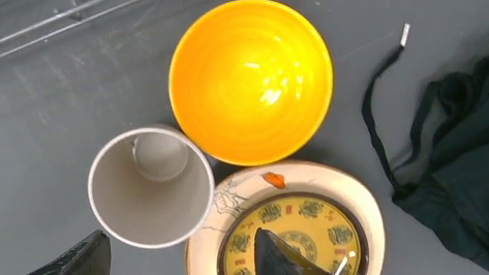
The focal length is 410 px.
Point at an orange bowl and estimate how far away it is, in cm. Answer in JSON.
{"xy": [250, 71], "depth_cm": 34.2}
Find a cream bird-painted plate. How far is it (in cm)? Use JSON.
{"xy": [317, 207], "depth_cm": 39.4}
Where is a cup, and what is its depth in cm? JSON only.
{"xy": [152, 185], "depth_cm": 40.0}
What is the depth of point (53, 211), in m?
0.418
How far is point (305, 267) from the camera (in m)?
0.107
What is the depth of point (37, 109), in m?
0.389
